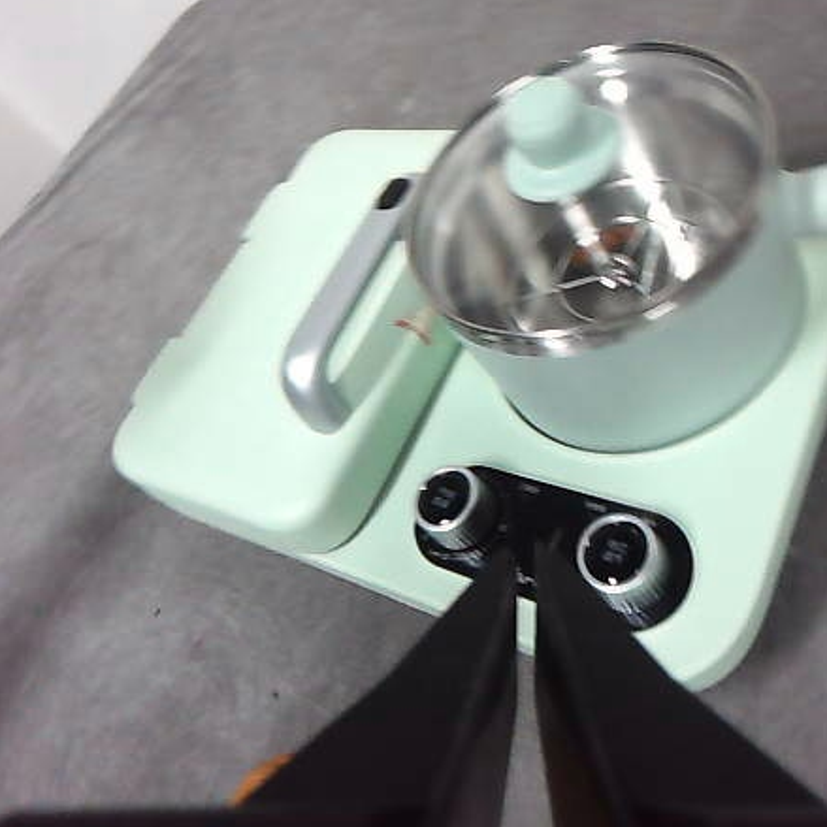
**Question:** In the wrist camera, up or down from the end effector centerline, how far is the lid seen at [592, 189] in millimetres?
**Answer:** up: 20 millimeters

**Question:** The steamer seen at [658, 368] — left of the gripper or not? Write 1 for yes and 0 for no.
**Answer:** 0

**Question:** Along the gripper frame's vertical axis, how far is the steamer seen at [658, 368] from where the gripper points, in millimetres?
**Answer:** down: 42 millimeters

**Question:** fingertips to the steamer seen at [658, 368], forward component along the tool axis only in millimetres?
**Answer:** 197 millimeters

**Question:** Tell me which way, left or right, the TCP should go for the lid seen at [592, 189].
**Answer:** right

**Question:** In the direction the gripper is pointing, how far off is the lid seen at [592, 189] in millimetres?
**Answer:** 228 millimeters

